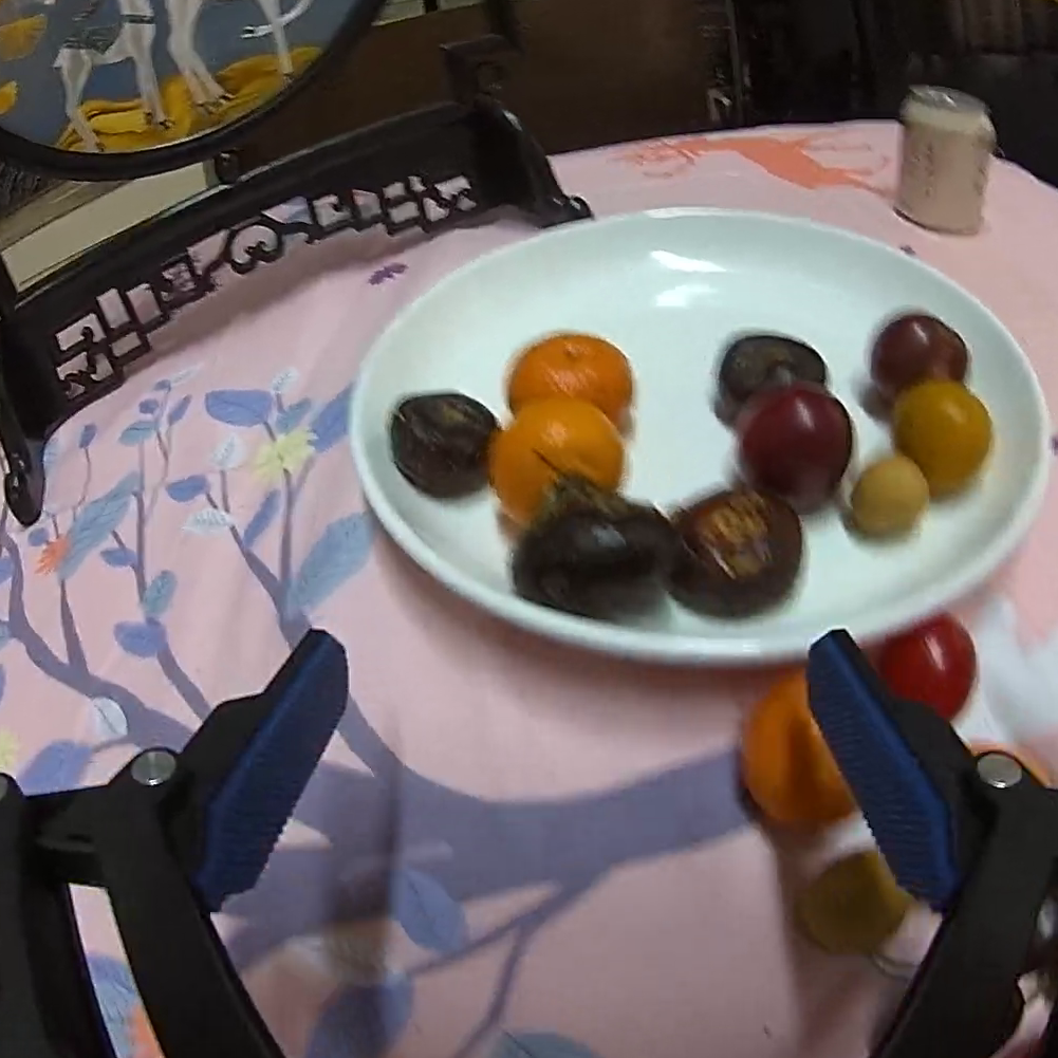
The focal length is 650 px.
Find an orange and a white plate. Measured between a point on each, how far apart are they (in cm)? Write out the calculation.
Orange: pixel (553, 439), depth ≈ 18.1 cm
White plate: pixel (670, 281), depth ≈ 30.9 cm
Difference across the image ≈ 9.7 cm
Depth difference = 30.9 - 18.1 = 12.8 cm
Total distance = sqrt(difference across the image^2 + depth difference^2) = sqrt(9.7^2 + 12.8^2) = 16.1 cm
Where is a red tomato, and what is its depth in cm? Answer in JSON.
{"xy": [929, 663], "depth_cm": 13.5}
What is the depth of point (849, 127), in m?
0.542
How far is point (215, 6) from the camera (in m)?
0.253
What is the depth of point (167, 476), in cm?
26.3
